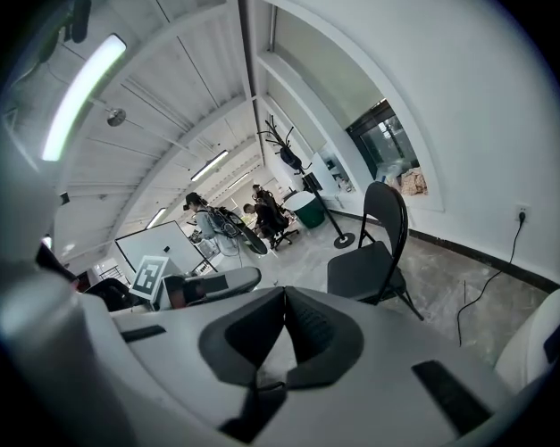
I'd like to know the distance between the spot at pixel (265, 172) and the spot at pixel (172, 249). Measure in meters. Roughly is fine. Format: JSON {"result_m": 4.1}
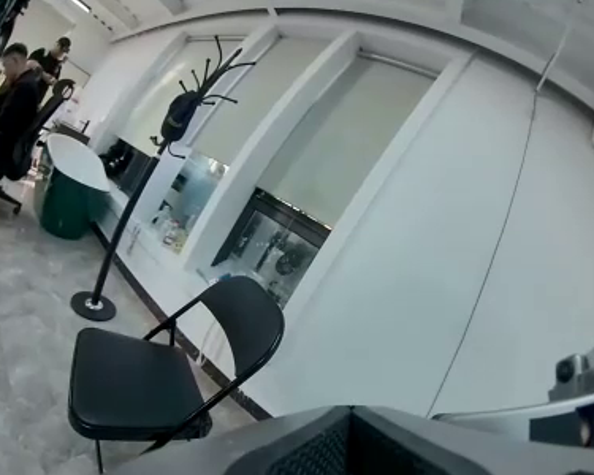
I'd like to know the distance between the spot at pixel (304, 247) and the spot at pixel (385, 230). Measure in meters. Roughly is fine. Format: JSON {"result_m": 0.7}
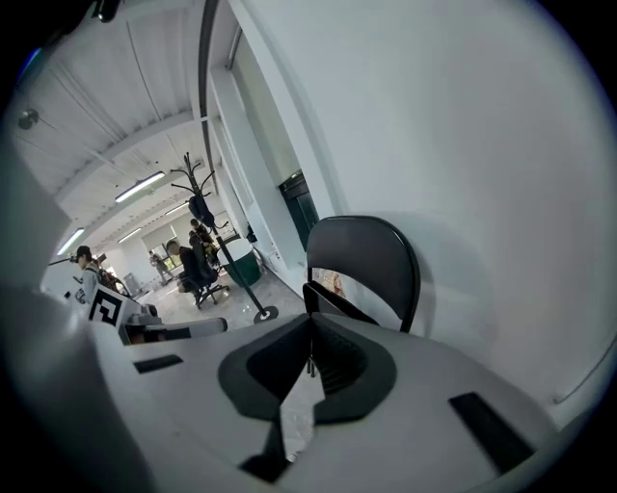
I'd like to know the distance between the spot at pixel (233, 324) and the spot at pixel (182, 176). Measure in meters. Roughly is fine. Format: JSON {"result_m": 3.8}
